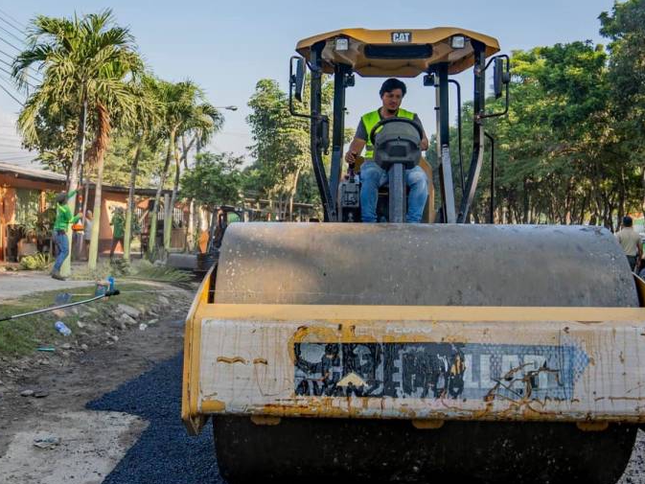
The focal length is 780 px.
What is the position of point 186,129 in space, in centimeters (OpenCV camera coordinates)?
(-406, -333, 2313)

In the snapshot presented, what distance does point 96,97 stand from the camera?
16202 millimetres

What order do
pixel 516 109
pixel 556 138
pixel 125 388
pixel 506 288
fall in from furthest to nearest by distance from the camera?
pixel 516 109 → pixel 556 138 → pixel 125 388 → pixel 506 288

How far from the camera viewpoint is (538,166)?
30161 mm

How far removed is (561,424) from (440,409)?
0.68m

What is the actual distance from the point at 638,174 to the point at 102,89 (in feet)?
75.2

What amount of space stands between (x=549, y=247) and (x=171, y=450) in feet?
8.32

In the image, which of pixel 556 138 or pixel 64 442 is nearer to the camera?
pixel 64 442

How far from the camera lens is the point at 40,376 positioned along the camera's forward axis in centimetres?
726

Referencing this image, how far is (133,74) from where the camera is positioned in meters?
17.5

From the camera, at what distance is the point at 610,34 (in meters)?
24.8

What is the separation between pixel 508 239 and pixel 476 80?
2.20 meters

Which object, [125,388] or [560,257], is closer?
[560,257]

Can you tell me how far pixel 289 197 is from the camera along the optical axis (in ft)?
114

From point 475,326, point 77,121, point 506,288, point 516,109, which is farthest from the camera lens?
point 516,109

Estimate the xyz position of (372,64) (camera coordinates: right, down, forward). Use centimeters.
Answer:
(36, -132, 593)

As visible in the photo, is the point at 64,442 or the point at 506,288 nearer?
the point at 506,288

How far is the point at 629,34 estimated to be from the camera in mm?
23282

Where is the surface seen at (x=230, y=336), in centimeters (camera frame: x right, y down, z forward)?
(-35, 36, 291)

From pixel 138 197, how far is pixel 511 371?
30.3 m

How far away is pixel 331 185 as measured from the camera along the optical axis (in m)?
5.52

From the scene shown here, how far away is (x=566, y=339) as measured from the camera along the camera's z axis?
2898mm

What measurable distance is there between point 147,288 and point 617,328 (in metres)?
12.0
